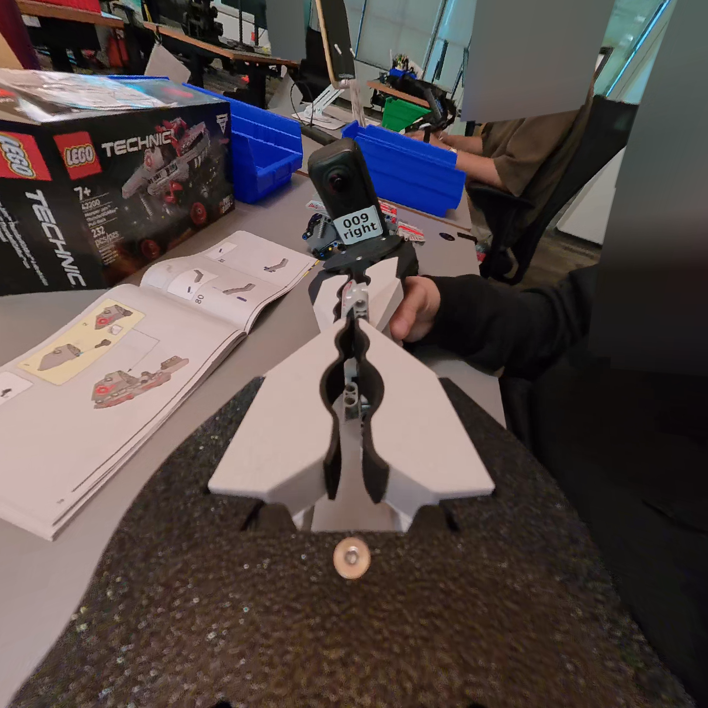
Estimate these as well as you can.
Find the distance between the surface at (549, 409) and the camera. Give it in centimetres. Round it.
30 centimetres
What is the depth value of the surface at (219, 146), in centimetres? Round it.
40 centimetres
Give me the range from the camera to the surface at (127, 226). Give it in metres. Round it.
0.30 metres
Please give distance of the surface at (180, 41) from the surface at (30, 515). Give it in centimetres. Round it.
367 centimetres
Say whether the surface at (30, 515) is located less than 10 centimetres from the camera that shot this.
no
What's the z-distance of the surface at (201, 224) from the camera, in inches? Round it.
16 inches
